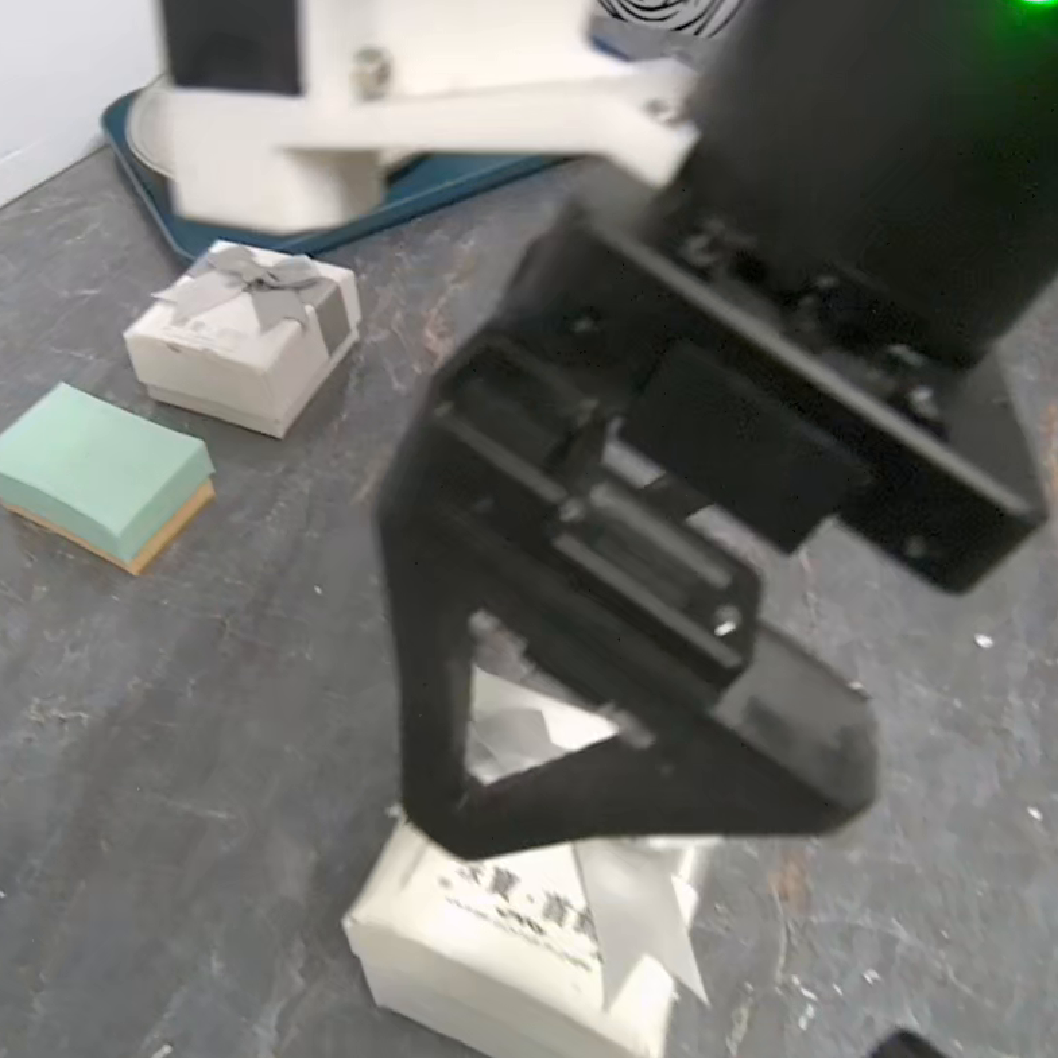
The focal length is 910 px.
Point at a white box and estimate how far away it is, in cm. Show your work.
Location: (240, 360)
Endpoints: (152, 304), (337, 361)
Apparent size = √((337 - 152)² + (361 - 304)²) = 194 px
Physical size ≈ 8.3 cm
Depth = focal length × physical size / apparent size = 910 × 8.3 / 194 = 38.9 cm
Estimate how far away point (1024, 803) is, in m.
0.268
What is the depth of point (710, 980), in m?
0.245
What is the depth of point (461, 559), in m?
0.109
